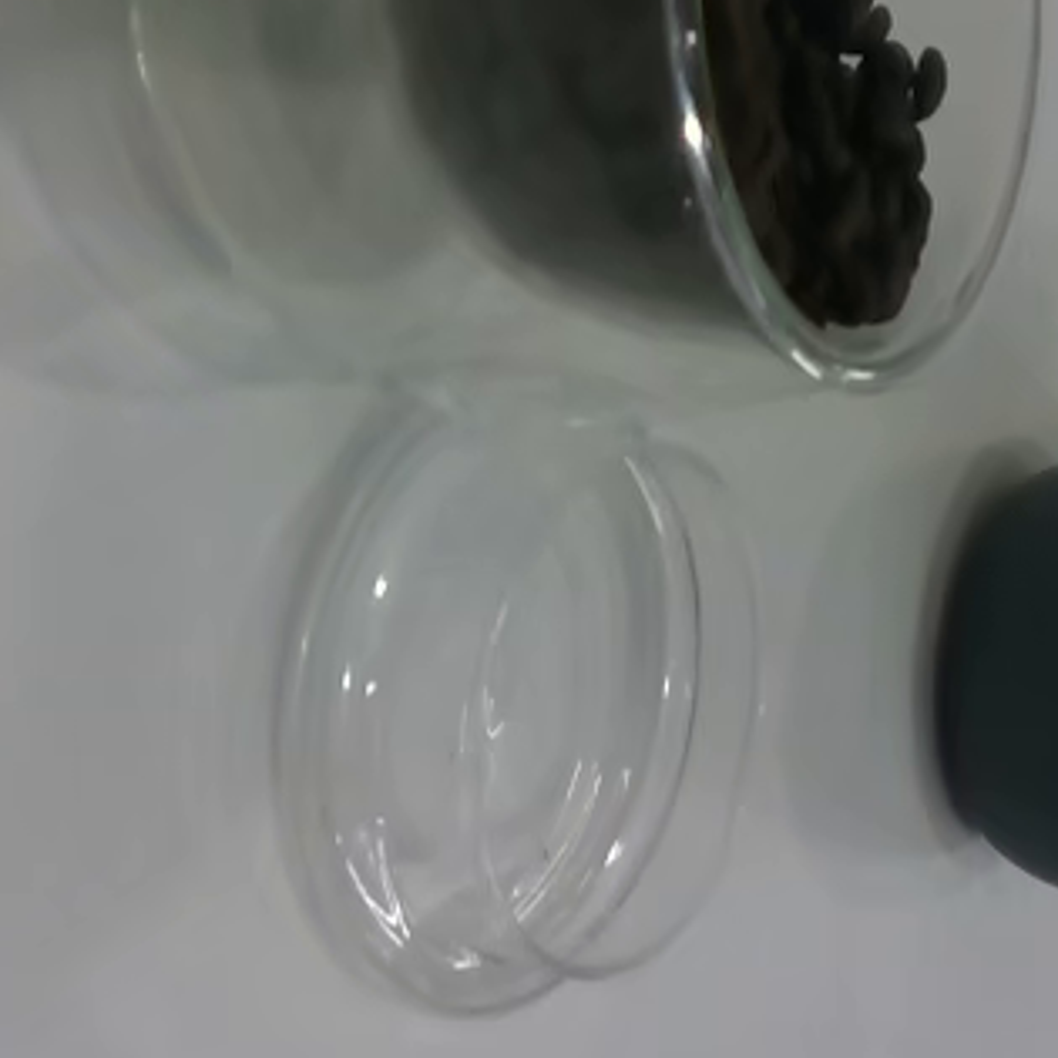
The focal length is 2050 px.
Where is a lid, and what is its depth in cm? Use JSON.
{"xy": [518, 686], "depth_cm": 30.5}
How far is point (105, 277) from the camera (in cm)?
23.4
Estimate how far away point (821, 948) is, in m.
0.40
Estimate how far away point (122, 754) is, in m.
0.24
